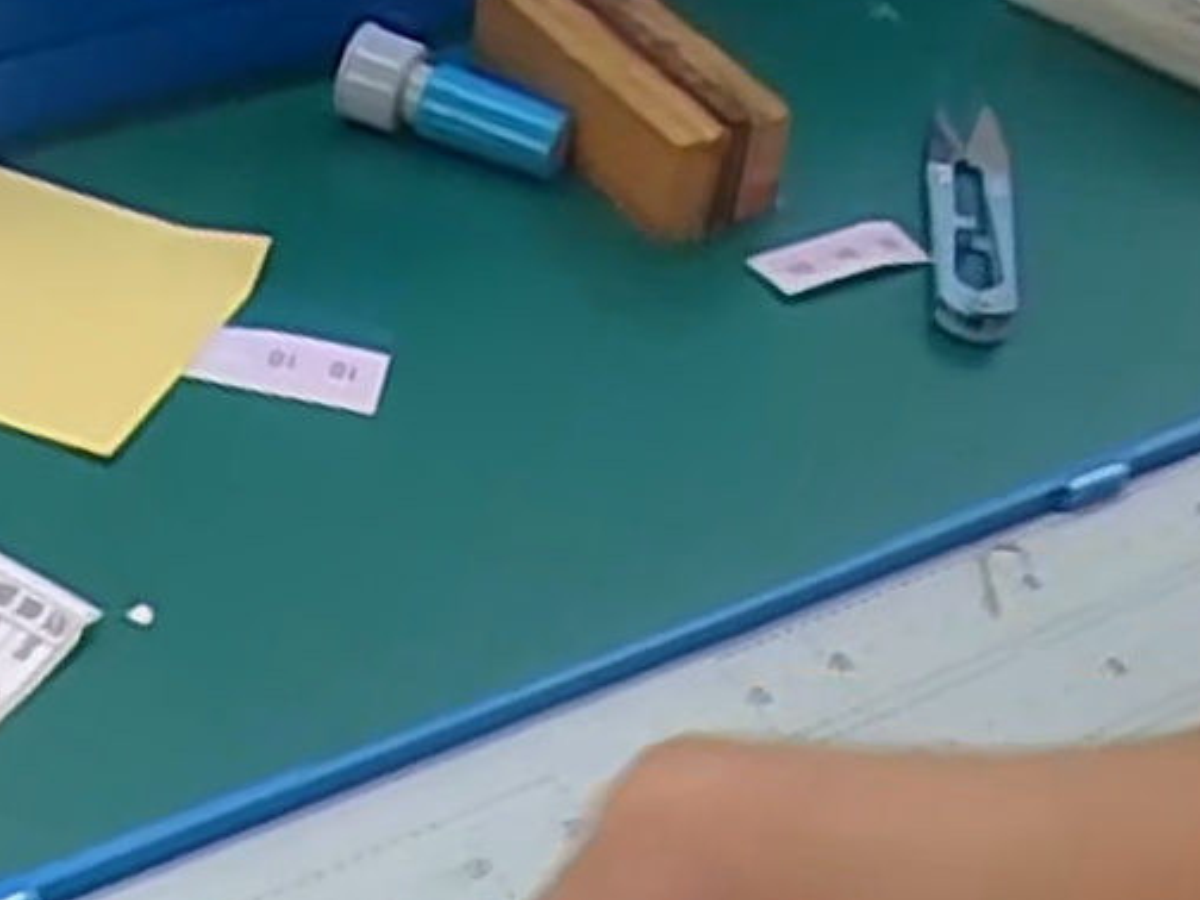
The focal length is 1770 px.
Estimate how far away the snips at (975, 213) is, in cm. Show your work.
Endpoints: (978, 107), (993, 346)
Physical span ≈ 6.2 cm
Apparent span = √((993 - 978)² + (346 - 107)²) = 239 px
Depth = focal length × physical span / apparent span = 1770 × 6.2 / 239 = 45.9 cm
